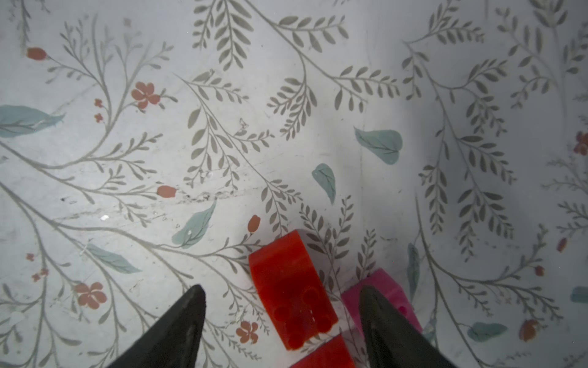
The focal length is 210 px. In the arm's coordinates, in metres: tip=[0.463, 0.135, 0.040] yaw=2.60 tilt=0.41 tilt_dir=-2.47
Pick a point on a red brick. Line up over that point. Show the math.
Red brick: pixel (286, 271)
Where the gripper would land: (282, 283)
Offset right in the picture: about 0.001 m
Offset up in the picture: about 0.005 m
Picture right, in the arm's axes = (cos(yaw), sin(yaw)) = (cos(2.60), sin(2.60)) = (-0.857, 0.516)
Picture up, in the arm's axes = (-sin(yaw), cos(yaw)) = (-0.516, -0.857)
Move = offset right * picture right + offset up * picture up = 0.001 * (-0.857, 0.516) + 0.005 * (-0.516, -0.857) = (-0.003, -0.004) m
Goal = tip + move = (0.463, 0.135) + (-0.003, -0.004) = (0.460, 0.131) m
Distance to move = sqrt((-0.003)^2 + (-0.004)^2) = 0.005 m
Lined up before the move (within 0.02 m)? 0.005 < 0.02, so yes
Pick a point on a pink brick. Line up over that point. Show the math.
Pink brick: pixel (391, 286)
Where the gripper would land: (282, 283)
Offset right in the picture: about 0.062 m
Offset up in the picture: about -0.007 m
Picture right, in the arm's axes = (cos(yaw), sin(yaw)) = (cos(2.60), sin(2.60)) = (-0.857, 0.516)
Picture up, in the arm's axes = (-sin(yaw), cos(yaw)) = (-0.516, -0.857)
Move = offset right * picture right + offset up * picture up = 0.062 * (-0.857, 0.516) + (-0.007) * (-0.516, -0.857) = (-0.050, 0.038) m
Goal = tip + move = (0.463, 0.135) + (-0.050, 0.038) = (0.413, 0.173) m
Distance to move = sqrt((-0.050)^2 + 0.038^2) = 0.063 m
Lined up before the move (within 0.02 m)? 0.063 >= 0.02, so no
